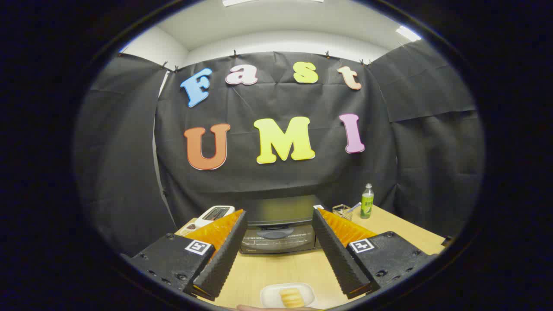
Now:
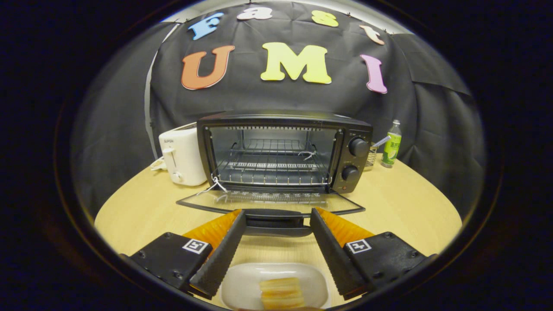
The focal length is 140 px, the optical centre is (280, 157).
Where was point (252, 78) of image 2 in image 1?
[249, 162]
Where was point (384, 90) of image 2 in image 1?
[362, 148]
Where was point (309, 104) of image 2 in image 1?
[299, 180]
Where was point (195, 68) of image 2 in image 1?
[198, 147]
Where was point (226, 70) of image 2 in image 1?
[227, 153]
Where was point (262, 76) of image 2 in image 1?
[258, 160]
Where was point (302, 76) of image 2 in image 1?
[290, 155]
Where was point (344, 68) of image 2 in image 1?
[325, 137]
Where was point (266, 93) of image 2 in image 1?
[263, 176]
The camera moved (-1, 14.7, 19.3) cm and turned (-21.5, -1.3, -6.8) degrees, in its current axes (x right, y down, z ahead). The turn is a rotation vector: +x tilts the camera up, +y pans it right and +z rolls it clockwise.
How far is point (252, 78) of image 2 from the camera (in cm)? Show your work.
In image 1: (249, 162)
Lens distortion: too large to triangulate
Depth ~ 53.9 cm
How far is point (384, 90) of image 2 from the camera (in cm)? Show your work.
In image 1: (362, 148)
Lens distortion: too large to triangulate
Depth ~ 55.4 cm
